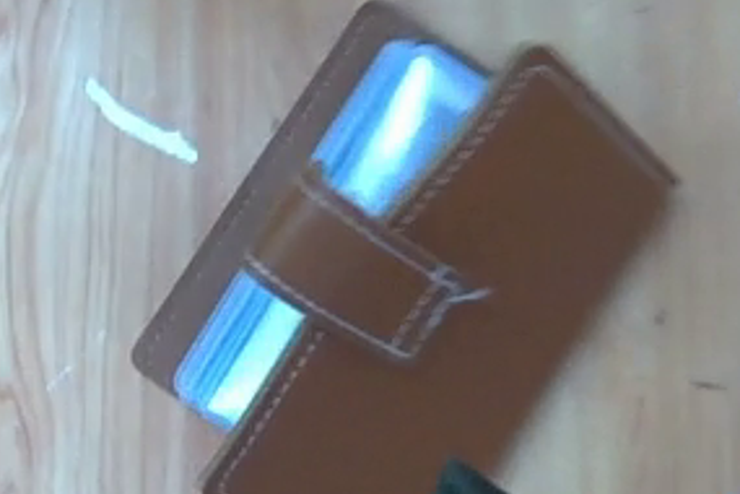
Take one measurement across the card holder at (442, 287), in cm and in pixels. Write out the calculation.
Actual size ≈ 8.3 cm
Opposite edges: (241, 184), (544, 386)
Apparent size = √((544 - 241)² + (386 - 184)²) = 364 px
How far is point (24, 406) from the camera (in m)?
0.280
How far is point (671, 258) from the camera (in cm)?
25.1
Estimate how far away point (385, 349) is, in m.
0.215
